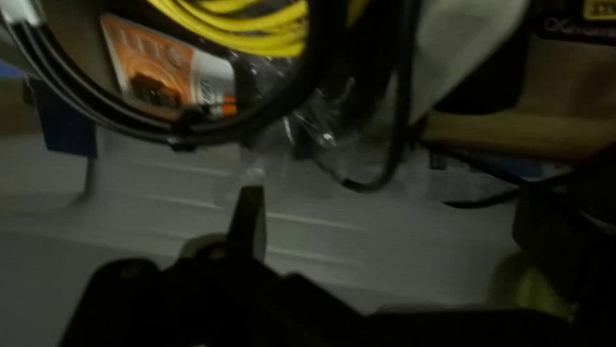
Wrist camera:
**Question:** the depth at the point at (532,159)?
**Answer:** About 34.7 cm from the camera.

**Question:** Distance of the point at (465,131) relative to the point at (555,155)?
**Answer:** Best guess: 7.0 cm.

**Question:** In three-dimensional space, how far apart are the point at (468,149) and the point at (500,171)?
**Answer:** Somewhere around 2.9 cm.

**Question:** Where along the depth axis is the point at (468,149), counting from the camera?
**Answer:** That's 35.4 cm.

**Question:** What's the range from the camera to the point at (465,131)?
**Answer:** 34.2 cm or so.

**Question:** What's the depth to the point at (555,155)?
**Answer:** The depth is 33.9 cm.

**Question:** Does the point at (500,171) lie beyond 60 cm of the camera?
**Answer:** no

